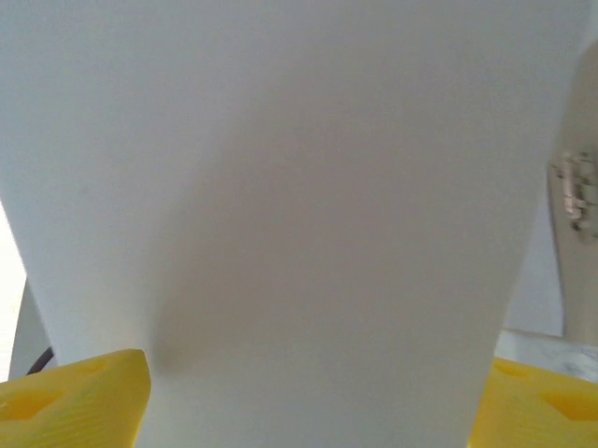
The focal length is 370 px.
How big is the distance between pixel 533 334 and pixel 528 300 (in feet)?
0.143

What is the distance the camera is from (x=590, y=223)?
378mm

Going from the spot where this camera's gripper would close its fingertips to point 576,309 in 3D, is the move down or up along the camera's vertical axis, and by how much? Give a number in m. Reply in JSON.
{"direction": "down", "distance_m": 0.054}

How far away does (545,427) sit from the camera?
0.198ft

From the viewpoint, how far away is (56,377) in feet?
0.244

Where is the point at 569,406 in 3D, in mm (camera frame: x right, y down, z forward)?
(53, 35, 71)

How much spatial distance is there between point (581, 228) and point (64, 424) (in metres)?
0.475

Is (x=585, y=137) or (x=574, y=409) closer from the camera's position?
(x=574, y=409)

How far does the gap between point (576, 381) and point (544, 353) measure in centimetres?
46.2

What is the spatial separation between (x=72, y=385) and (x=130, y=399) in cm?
1.8

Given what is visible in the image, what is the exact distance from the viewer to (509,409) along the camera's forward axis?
70mm

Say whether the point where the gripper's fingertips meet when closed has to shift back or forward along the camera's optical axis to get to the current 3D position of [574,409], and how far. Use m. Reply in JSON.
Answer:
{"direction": "back", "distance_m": 0.022}

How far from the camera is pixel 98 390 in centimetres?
7.3

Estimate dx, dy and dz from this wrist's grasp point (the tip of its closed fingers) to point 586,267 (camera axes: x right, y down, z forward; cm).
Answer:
(30.2, 0.6, 29.0)

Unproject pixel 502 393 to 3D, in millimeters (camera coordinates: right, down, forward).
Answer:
(40, 33, 72)

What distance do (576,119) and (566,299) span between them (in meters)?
0.200

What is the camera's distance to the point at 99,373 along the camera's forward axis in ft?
0.251

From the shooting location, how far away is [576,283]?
0.396m

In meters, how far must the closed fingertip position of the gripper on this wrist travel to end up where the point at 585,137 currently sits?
0.443

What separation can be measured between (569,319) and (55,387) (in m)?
0.489

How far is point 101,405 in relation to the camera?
73mm

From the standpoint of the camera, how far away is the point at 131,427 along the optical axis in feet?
0.282

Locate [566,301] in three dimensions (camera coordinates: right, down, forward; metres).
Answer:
(0.301, 0.084, 0.409)

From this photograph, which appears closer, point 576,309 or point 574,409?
point 574,409
